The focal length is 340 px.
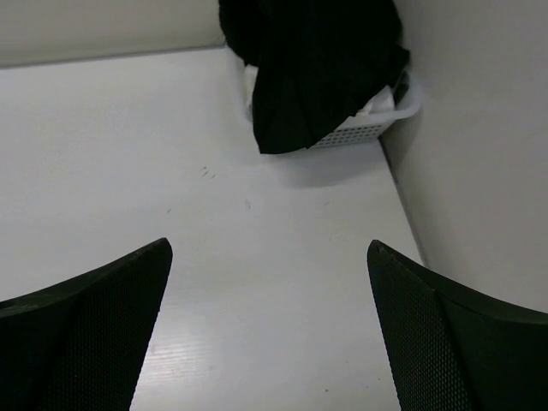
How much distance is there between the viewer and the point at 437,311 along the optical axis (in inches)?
3.19

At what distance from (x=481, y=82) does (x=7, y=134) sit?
0.713 metres

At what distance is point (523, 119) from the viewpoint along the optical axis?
31.5 centimetres

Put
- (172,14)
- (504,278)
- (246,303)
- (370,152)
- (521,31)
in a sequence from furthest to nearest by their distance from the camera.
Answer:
(172,14) > (370,152) > (246,303) > (504,278) > (521,31)

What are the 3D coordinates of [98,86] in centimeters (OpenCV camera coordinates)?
(-34.1, -21.9, 62.1)

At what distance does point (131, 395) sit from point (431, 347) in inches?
3.77

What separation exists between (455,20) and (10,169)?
671 mm

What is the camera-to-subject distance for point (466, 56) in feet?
1.237

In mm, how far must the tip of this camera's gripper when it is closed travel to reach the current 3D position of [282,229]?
342

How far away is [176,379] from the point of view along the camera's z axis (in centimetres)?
39.8

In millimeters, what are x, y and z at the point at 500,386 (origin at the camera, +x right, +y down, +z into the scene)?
(40, 34, 61)

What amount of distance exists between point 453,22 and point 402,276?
0.404 meters

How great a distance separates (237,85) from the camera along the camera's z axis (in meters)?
0.490

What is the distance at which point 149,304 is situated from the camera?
0.408ft

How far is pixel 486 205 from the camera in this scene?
37.9 cm

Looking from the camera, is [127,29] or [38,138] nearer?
[38,138]

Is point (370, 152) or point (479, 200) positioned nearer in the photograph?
point (479, 200)

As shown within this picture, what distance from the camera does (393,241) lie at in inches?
19.06

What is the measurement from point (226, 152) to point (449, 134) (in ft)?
1.081

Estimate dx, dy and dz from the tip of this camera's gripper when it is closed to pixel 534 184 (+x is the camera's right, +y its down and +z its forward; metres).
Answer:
(0.245, -0.037, 0.164)

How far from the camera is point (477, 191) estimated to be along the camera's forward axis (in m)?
0.390

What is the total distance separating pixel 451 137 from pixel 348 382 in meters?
0.328

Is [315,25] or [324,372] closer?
[324,372]

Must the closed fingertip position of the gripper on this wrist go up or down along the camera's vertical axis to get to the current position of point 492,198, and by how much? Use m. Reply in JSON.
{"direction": "up", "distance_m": 0.025}

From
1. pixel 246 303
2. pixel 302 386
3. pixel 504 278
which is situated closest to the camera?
pixel 504 278

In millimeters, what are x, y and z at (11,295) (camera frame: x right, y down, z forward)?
(-357, 123, 439)

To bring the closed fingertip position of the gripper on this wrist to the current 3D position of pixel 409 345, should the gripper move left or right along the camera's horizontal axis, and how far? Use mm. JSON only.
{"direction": "right", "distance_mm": 44}
